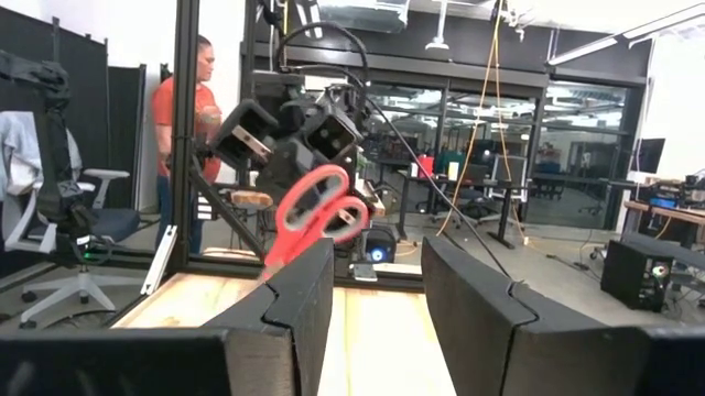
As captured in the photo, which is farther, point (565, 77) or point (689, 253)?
point (565, 77)

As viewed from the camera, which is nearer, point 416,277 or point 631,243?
point 416,277

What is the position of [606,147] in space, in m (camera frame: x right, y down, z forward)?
(3.515, -0.648, 4.900)

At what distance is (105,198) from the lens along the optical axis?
8.028ft

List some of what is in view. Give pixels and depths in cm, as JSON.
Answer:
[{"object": "scissors", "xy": [314, 215], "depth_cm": 29.2}]

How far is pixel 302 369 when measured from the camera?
67mm

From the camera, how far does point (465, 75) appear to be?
15.506 feet

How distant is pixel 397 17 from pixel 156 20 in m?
2.540

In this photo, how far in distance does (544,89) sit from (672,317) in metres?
3.016

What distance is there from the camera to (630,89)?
471.3 cm

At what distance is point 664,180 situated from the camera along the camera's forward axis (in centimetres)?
335.8

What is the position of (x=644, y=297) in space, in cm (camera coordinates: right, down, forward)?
(242.7, 84.7, 293.6)

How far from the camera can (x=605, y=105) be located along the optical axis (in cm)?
480.3

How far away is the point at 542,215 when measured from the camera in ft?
16.855

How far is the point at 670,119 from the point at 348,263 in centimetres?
482.5

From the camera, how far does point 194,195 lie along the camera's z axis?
790mm

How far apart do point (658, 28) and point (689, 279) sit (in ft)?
8.815

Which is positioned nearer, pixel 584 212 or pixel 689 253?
pixel 689 253
